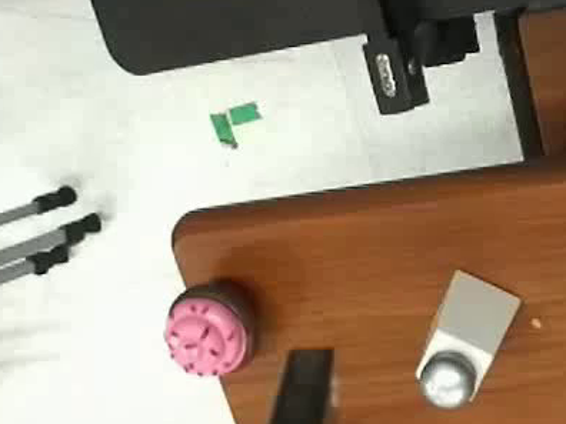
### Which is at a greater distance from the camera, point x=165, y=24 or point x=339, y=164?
point x=339, y=164

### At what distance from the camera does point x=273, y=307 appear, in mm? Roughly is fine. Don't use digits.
five hundred seventy-four millimetres

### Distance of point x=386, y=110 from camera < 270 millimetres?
no

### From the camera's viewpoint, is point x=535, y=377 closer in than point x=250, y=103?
yes

